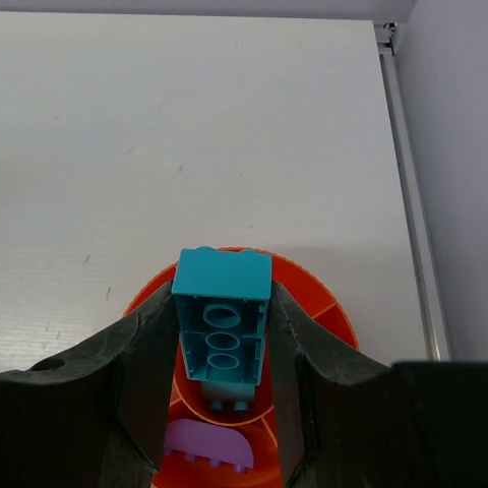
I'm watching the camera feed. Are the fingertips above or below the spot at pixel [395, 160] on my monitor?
below
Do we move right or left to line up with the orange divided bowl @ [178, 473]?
left
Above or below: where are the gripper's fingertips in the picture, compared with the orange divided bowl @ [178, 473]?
above
